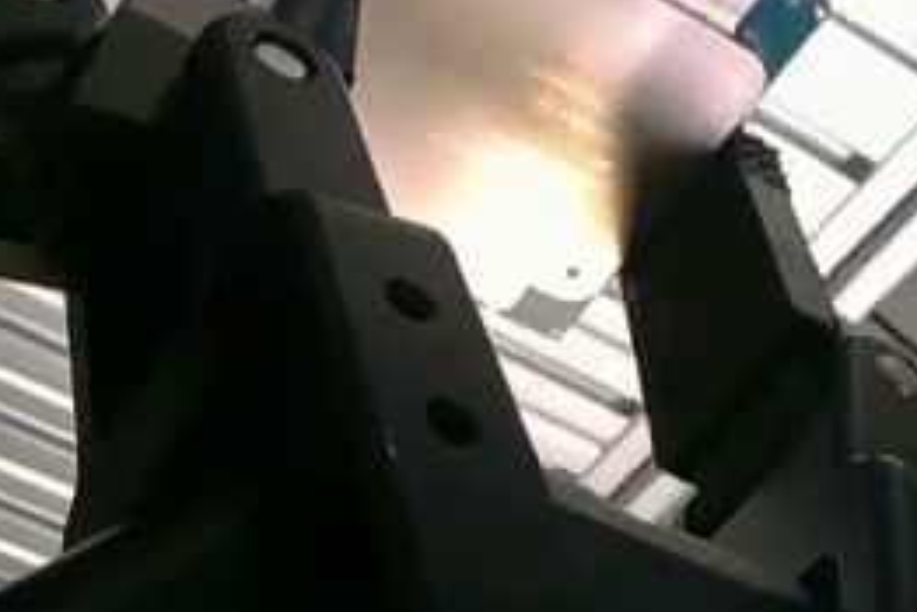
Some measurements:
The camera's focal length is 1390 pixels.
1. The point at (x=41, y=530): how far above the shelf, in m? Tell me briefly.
It's 0.000 m up.
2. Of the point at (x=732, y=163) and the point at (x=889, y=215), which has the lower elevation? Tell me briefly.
The point at (x=889, y=215) is lower.
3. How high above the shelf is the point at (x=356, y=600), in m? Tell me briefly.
It's 0.306 m up.
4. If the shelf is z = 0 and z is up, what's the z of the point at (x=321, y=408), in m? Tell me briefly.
Its height is 0.294 m.
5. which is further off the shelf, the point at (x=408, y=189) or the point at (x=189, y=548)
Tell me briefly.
The point at (x=189, y=548) is higher.
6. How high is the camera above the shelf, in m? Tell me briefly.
The camera is at 0.351 m.
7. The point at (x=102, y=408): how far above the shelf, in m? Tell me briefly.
It's 0.279 m up.
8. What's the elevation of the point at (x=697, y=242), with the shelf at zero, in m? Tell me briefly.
Its height is 0.239 m.
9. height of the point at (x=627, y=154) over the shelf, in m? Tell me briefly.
Its height is 0.232 m.
